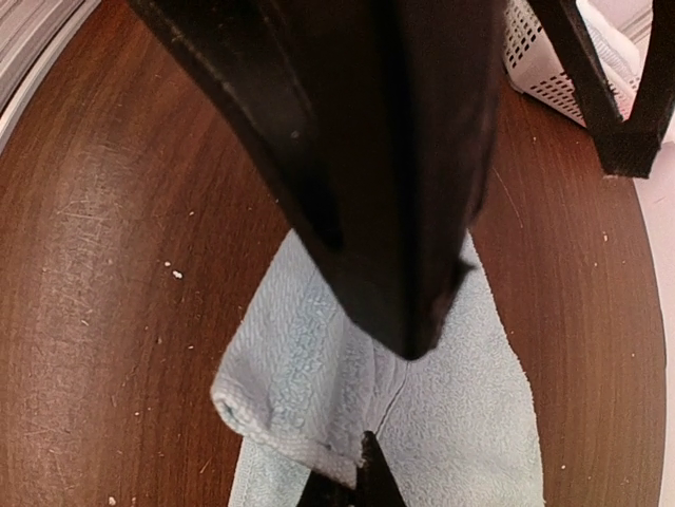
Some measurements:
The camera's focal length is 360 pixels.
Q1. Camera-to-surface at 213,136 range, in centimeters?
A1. ~18.6 centimetres.

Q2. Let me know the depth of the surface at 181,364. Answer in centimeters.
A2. ~14.7 centimetres.

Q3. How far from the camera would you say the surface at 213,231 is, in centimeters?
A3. ~17.1 centimetres.

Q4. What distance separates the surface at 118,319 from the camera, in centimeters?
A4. ~14.1 centimetres.

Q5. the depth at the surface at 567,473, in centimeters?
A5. ~21.6 centimetres.

